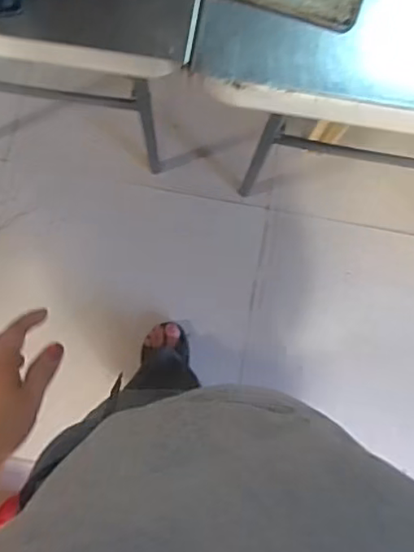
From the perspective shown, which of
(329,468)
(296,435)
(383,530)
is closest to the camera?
(383,530)

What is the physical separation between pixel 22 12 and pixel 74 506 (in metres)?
0.465

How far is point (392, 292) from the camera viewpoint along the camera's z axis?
1.200 m

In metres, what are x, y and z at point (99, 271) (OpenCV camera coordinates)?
(-0.229, -0.016, 1.230)

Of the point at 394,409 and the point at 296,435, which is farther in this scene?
the point at 394,409

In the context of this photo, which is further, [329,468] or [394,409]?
[394,409]

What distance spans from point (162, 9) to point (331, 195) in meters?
0.775

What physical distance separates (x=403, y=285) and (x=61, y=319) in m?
0.695

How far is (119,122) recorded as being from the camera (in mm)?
1187

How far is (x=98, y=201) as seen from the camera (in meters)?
1.216

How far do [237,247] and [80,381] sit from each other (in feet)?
1.397

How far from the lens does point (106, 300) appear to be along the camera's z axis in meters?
1.235

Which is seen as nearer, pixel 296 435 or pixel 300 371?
pixel 296 435

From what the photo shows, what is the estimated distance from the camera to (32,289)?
3.992ft

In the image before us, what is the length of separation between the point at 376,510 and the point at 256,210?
100.0 centimetres

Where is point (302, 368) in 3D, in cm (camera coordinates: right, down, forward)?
(18.9, 17.6, 122.2)

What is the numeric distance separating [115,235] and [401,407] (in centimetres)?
65.3

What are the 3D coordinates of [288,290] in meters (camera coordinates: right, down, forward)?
(0.166, 0.023, 1.232)

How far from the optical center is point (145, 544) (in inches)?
9.83

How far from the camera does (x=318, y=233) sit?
1227mm

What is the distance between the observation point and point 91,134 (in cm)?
119.4

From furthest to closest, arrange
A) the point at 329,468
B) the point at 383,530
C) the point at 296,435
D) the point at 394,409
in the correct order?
the point at 394,409, the point at 296,435, the point at 329,468, the point at 383,530

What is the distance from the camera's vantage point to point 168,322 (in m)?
1.208
